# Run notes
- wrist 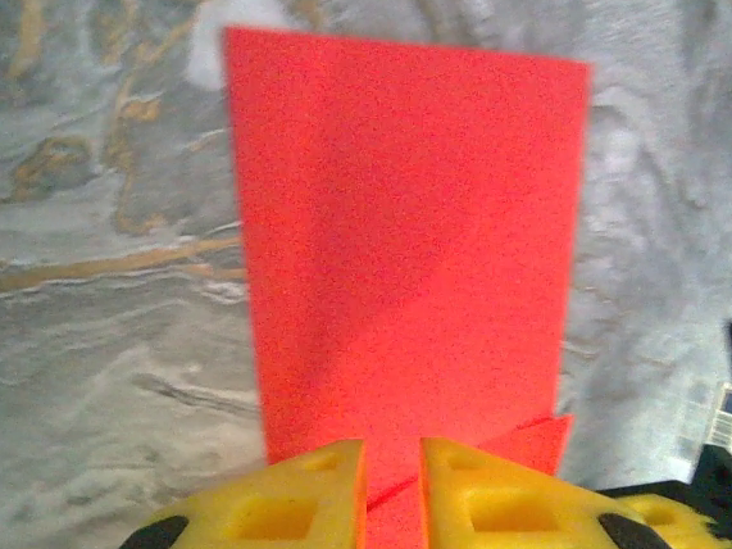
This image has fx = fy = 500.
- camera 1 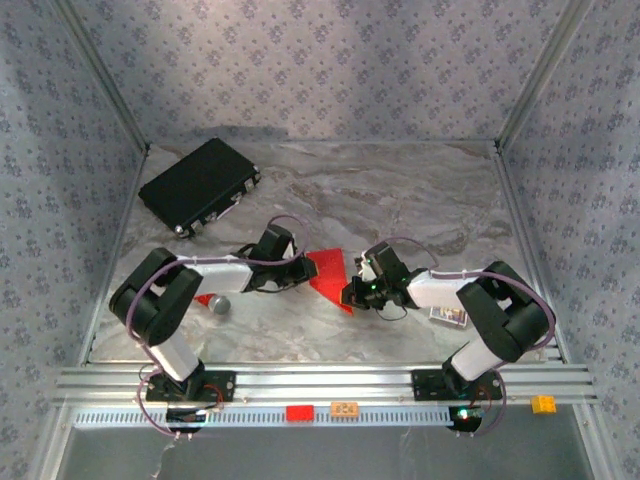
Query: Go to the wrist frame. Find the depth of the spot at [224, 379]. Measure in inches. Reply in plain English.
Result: The range from the camera to the spot at [224, 379] is 3.4in.
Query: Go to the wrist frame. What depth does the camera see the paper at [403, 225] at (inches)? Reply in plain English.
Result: The paper at [403, 225] lies at roughly 4.2in from the camera.
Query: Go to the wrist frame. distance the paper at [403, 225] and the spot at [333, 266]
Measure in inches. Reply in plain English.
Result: The spot at [333, 266] lies at a distance from the paper at [403, 225] of about 0.7in.
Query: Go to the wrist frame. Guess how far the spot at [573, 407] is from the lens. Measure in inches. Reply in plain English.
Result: The camera sees the spot at [573, 407] at a depth of 6.9in.
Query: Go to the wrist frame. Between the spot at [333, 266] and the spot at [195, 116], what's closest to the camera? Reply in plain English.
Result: Checking the spot at [333, 266] against the spot at [195, 116], the one with less depth is the spot at [195, 116].
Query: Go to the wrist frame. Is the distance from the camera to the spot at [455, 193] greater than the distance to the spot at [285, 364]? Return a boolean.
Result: true
